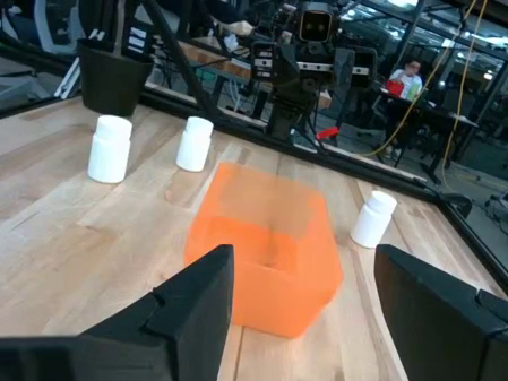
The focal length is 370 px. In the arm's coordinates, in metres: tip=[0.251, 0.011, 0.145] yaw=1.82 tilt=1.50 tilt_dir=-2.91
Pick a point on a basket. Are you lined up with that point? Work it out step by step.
Basket: at (263, 254)
Spot straight below the gripper: below the image
Error right in the image ≈ 0.019 m
Error up in the image ≈ 0.251 m
Image right, in the arm's axes = (cos(yaw), sin(yaw)) = (cos(1.82), sin(1.82)) = (-0.247, 0.969)
Image up, in the arm's axes = (-sin(yaw), cos(yaw)) = (-0.969, -0.247)
Move = error right × image right + error up × image up = 0.019 × (-0.247, 0.969) + 0.251 × (-0.969, -0.247) = (-0.248, -0.044) m
Target = tip + move = (0.251, 0.011) + (-0.248, -0.044) = (0.003, -0.033) m
Length of the move = √((-0.248)² + (-0.044)²) = 0.252 m
Lined up (within 0.02 m)? 0.252 ≥ 0.02, so no
